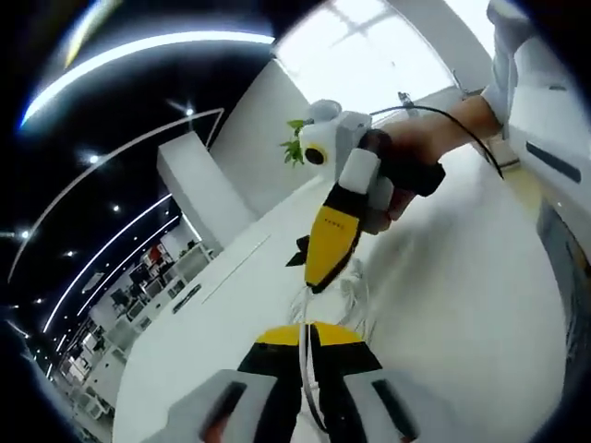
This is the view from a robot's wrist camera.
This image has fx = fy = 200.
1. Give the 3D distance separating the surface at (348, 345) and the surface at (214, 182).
300.4 centimetres
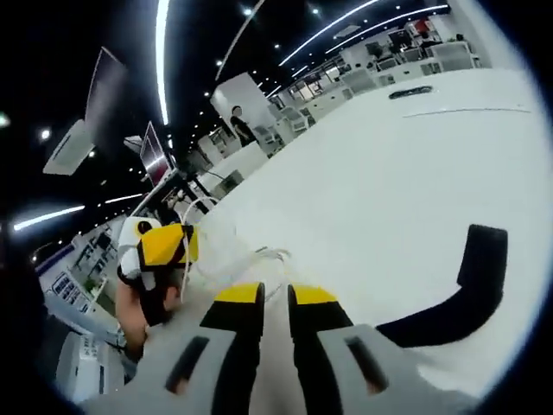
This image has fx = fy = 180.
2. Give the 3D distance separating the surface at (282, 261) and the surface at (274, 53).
559.7 centimetres
